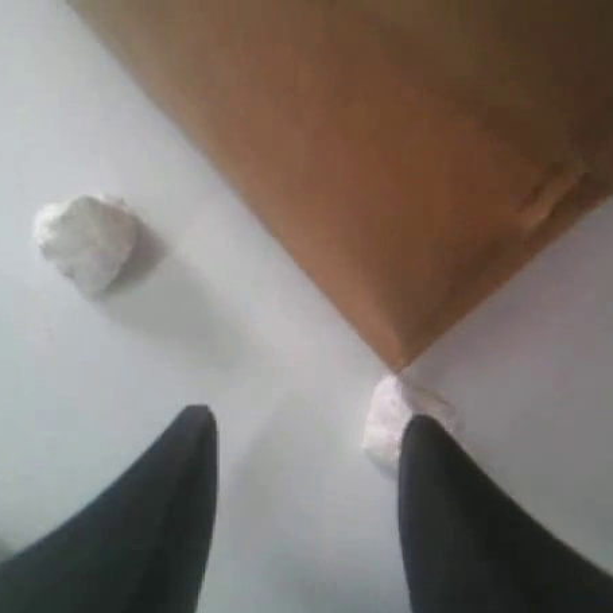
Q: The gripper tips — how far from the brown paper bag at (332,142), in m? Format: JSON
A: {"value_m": 0.058}
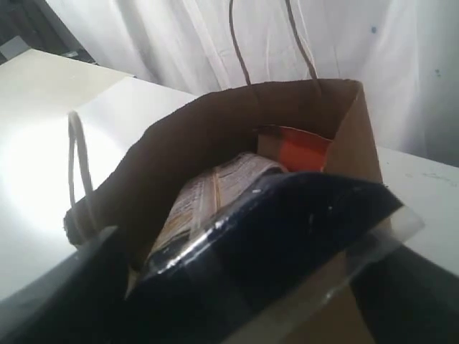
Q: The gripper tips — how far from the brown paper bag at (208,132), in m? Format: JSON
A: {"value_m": 0.269}
